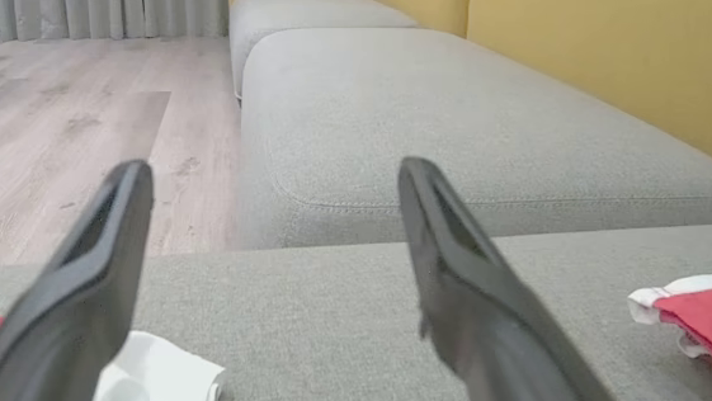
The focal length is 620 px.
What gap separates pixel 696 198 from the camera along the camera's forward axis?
702mm

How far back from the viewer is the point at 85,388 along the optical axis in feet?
0.24

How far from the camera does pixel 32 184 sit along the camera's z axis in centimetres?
145.4

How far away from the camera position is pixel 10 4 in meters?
3.24

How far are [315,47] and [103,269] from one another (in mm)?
1257

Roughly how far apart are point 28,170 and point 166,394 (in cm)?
147.8

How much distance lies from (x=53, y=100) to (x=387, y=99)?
5.607 feet

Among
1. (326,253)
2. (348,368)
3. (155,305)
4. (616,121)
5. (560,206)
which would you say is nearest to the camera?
(348,368)

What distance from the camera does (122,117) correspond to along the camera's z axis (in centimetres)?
198.4

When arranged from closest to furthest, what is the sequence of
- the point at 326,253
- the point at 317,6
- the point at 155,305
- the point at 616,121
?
the point at 155,305
the point at 326,253
the point at 616,121
the point at 317,6

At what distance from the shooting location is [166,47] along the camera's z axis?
10.512 feet

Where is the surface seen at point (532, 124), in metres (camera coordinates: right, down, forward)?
(0.215, -0.095, 0.794)

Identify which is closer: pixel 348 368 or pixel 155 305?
pixel 348 368

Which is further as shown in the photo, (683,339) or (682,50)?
(682,50)

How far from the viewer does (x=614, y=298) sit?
402mm

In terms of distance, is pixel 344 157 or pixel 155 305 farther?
pixel 344 157

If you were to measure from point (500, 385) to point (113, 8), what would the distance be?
377.1 cm

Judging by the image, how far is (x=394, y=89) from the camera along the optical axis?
0.94 m

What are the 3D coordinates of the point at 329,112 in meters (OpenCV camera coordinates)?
(-0.037, -0.121, 0.842)

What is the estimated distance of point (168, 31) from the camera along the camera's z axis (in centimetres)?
349.2

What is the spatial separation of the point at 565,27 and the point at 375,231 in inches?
31.10

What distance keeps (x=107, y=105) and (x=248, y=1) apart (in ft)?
2.30

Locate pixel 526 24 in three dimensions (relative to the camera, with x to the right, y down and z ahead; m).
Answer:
(0.368, -0.385, 1.373)
